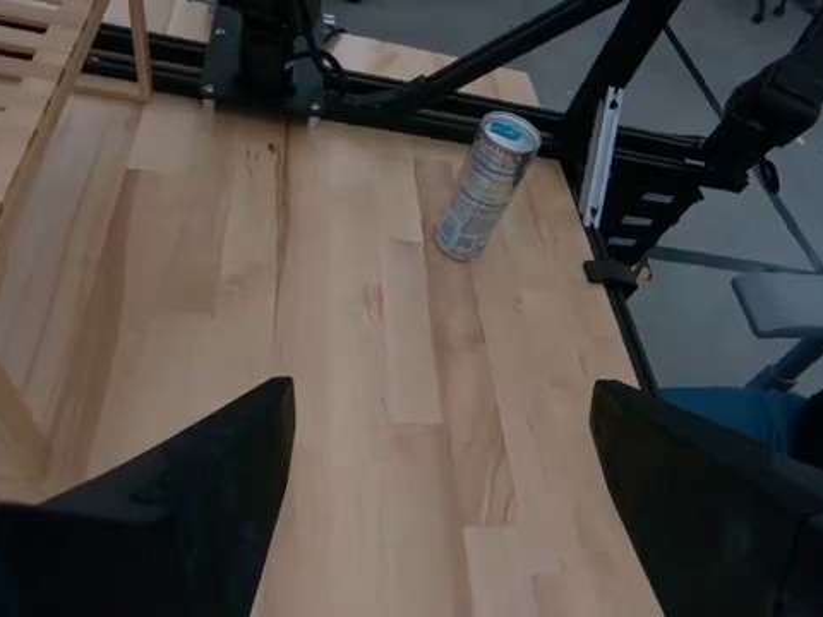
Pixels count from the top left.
I'd like the real length of the can seen at x=508, y=137, please. -> approximately 14.2 cm
Tell me how far into the scene the can seen at x=508, y=137 sits, measured from the camera. -> approximately 45.2 cm
For a 10 cm opening, is the can seen at x=508, y=137 narrow enough? True or false? -> true
